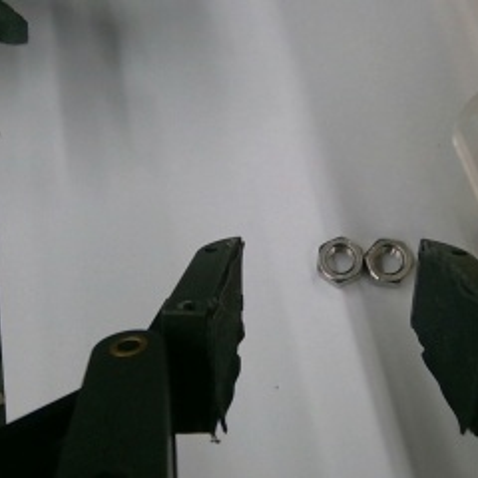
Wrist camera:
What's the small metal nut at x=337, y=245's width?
2.3 centimeters.
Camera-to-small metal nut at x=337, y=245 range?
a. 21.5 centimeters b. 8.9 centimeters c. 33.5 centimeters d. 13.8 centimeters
a
